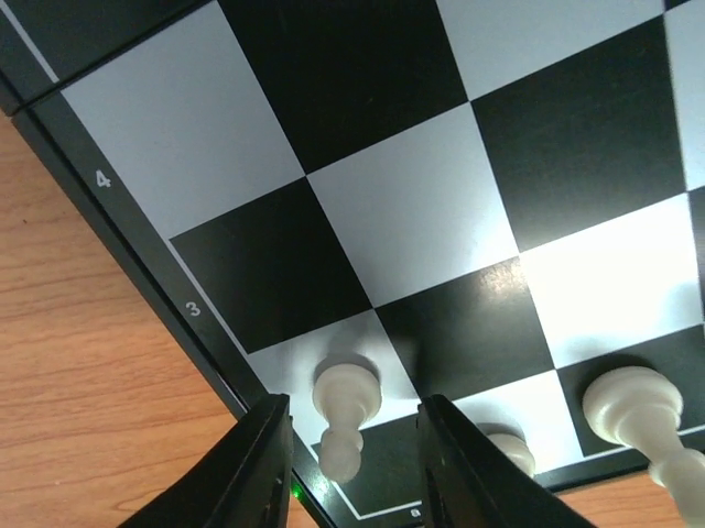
Comparing how far the spot at (61, 34) and the standing cream pawn @ (345, 394) are from the camera, the nearer is the spot at (61, 34).
In this photo, of the board @ (409, 209) and the spot at (583, 455), the one closer to the camera is the board @ (409, 209).
Out of the spot at (40, 382) and the spot at (461, 315), closest to the camera is the spot at (461, 315).
